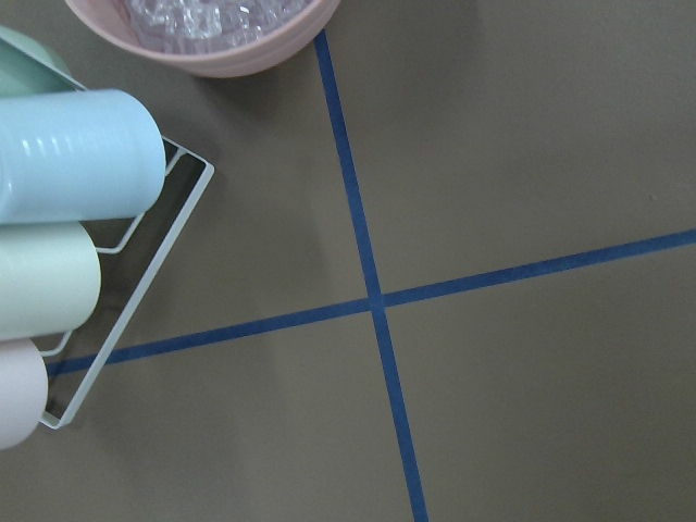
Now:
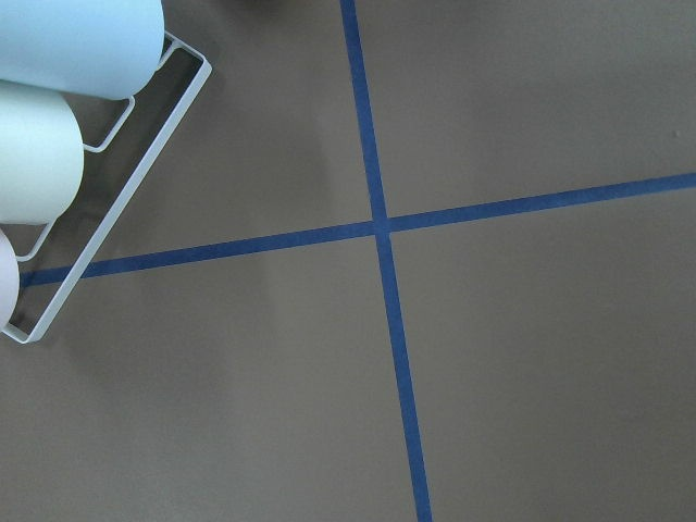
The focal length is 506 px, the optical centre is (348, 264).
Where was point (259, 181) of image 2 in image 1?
[261, 267]
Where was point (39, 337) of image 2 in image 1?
[69, 421]
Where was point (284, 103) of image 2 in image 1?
[281, 195]
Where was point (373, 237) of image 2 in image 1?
[369, 313]
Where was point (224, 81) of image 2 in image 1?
[226, 179]
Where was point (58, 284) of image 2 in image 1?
[84, 371]
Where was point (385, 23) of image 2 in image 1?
[369, 115]
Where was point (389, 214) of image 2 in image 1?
[383, 291]
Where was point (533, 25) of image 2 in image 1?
[506, 107]
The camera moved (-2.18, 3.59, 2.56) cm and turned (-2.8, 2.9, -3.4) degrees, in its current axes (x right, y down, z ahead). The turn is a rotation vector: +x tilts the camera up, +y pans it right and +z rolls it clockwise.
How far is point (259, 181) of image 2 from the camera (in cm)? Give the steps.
Same point in image 1: (261, 267)
Lens distortion: small
Corrected for the turn = (261, 267) rotated by (2.8, -2.9, 3.4) degrees = (235, 236)
Disparity in y = 236 - 181 = 55 px
Pixels from centre = 236 - 264 = -28 px
Depth = (focal length * move down - pixels from centre * move ahead) / disparity = (506 * 3.59 - (-28) * 2.56) / 55 = (1816.54 - (-71.68)) / 55 = 1888.22 / 55 = 34.3 cm
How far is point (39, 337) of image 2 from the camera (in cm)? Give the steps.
Same point in image 1: (69, 421)
Lens distortion: small
Corrected for the turn = (69, 421) rotated by (2.8, -2.9, 3.4) degrees = (30, 381)
Disparity in y = 381 - 337 = 44 px
Pixels from centre = 381 - 264 = 117 px
Depth = (focal length * move down - pixels from centre * move ahead) / disparity = (506 * 3.59 - 117 * 2.56) / 44 = (1816.54 - 299.52) / 44 = 1517.02 / 44 = 34.5 cm
